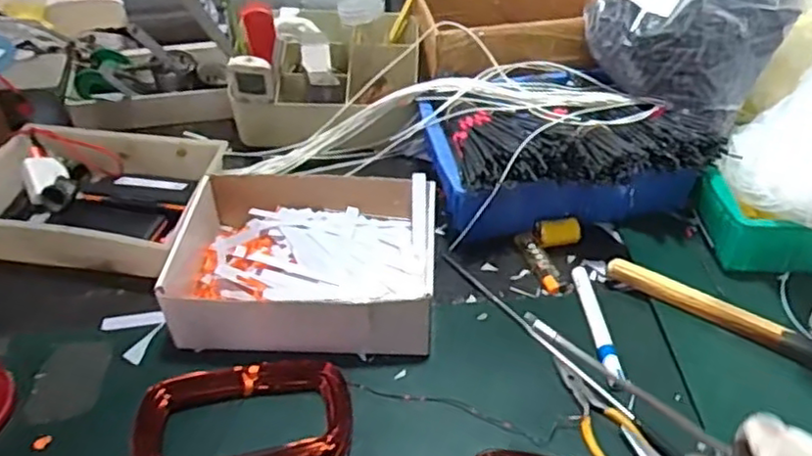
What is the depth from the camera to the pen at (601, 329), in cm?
66.9
